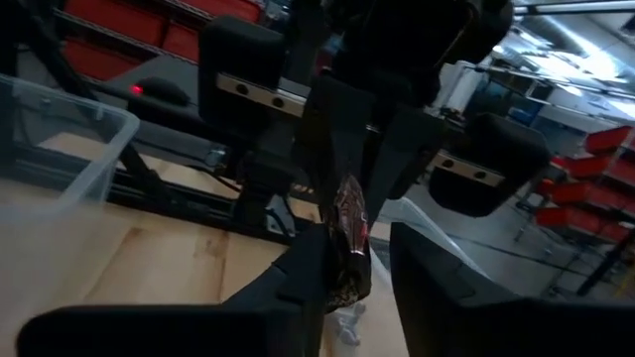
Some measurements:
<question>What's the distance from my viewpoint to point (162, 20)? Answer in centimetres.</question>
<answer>approx. 212.4 cm</answer>
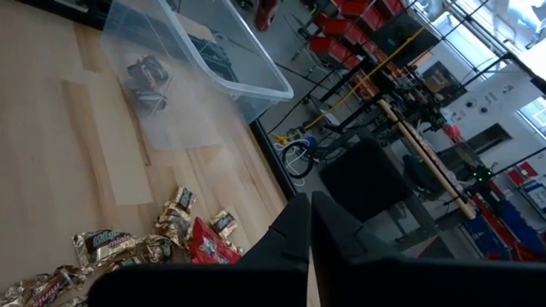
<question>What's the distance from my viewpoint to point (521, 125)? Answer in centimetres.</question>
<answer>approx. 345.6 cm</answer>
